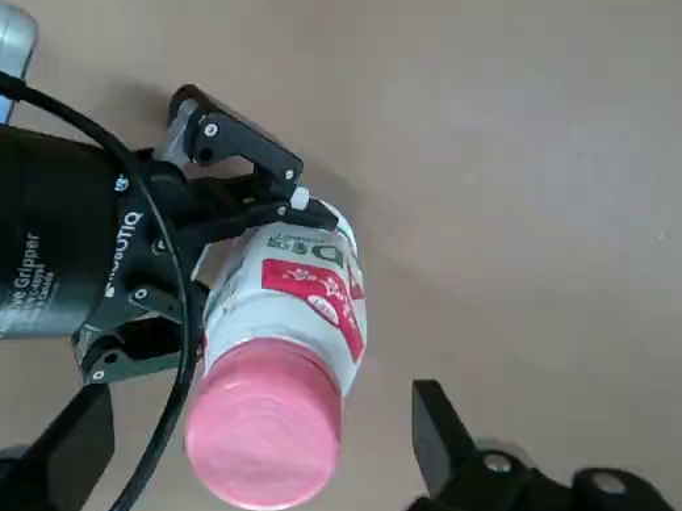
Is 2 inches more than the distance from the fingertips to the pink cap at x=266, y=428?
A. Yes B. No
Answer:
A.
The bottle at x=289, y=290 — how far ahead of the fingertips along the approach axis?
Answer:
1.4 centimetres
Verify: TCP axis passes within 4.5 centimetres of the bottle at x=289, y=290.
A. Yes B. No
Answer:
A.
